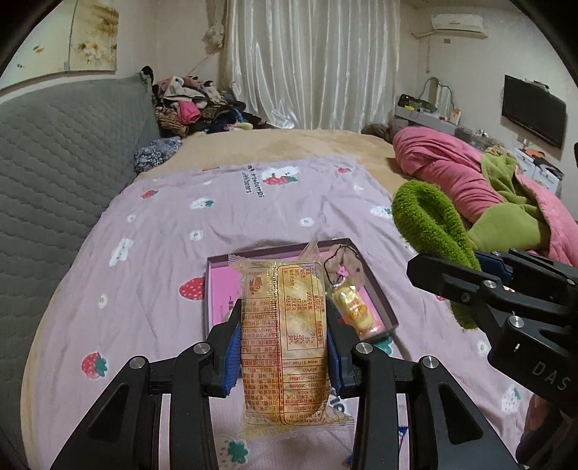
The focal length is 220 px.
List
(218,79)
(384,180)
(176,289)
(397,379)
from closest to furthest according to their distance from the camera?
(397,379) < (176,289) < (384,180) < (218,79)

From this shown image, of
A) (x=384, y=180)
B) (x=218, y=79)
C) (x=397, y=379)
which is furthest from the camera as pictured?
(x=218, y=79)

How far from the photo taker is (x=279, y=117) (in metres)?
2.078

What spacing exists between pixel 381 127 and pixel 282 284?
1.795 metres

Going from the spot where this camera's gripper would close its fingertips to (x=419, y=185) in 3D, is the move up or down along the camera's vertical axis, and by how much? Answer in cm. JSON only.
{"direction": "up", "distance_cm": 7.2}

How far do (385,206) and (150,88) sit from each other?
1706 millimetres

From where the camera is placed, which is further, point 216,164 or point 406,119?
point 406,119

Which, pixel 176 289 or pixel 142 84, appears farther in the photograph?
pixel 142 84

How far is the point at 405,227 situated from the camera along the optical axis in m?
0.107

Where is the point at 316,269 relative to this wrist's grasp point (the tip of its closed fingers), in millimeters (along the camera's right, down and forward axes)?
(16, -24, -21)

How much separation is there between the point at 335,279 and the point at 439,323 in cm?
23.0

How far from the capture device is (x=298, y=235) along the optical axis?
0.513 metres

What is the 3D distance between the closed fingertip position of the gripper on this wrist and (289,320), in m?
0.037

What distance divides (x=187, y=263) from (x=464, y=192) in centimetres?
88.0

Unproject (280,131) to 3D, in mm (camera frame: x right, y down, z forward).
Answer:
(-33, -775, 1354)

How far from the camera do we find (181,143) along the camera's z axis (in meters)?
1.234

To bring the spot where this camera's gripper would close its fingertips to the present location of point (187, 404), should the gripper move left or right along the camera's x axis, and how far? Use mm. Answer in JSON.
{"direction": "left", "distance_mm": 29}

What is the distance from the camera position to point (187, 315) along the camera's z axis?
356 millimetres

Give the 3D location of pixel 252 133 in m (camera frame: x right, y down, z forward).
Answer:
(-0.216, -0.756, 1.330)

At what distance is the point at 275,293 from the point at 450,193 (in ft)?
2.836

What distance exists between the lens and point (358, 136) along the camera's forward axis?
137.7 cm

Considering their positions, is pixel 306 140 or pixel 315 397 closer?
pixel 315 397

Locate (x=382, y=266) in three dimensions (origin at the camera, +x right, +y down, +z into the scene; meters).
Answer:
(0.211, 0.041, 0.455)

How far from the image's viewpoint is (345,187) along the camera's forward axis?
0.703m

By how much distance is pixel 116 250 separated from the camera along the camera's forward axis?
1.484 ft

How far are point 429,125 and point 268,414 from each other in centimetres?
296.2

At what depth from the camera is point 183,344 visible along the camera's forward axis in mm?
314
